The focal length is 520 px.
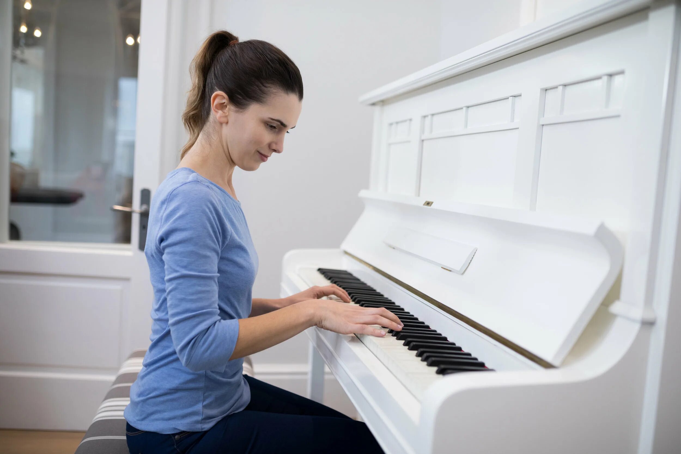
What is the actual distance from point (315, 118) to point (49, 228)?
1404 mm

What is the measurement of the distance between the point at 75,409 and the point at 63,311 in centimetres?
48

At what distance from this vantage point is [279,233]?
2.67 metres

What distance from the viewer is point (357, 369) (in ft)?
3.52

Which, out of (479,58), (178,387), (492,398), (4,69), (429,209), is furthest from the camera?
(4,69)

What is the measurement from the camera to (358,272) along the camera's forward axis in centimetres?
182

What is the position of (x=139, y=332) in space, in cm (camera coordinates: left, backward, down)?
(97, -249, 51)

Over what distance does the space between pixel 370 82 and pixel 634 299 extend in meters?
2.05

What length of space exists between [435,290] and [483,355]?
27cm

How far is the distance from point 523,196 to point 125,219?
2024mm

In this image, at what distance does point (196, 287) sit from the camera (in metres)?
0.94

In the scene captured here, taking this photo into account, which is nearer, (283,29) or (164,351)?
(164,351)

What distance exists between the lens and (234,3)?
253cm

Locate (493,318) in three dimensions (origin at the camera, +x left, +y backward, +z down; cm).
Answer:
(-31, -105, 19)

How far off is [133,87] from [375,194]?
1397 mm

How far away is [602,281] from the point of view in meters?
0.87

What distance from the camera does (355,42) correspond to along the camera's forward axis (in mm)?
2652

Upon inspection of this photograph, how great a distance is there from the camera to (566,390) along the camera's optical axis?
83 cm

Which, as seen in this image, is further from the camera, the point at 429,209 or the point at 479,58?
the point at 429,209

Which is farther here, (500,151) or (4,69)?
(4,69)

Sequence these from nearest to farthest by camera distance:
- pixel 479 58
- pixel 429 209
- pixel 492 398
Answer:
pixel 492 398 < pixel 479 58 < pixel 429 209

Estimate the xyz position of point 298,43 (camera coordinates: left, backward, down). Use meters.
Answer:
(0.21, -2.60, -0.92)

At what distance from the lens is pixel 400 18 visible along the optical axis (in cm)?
269
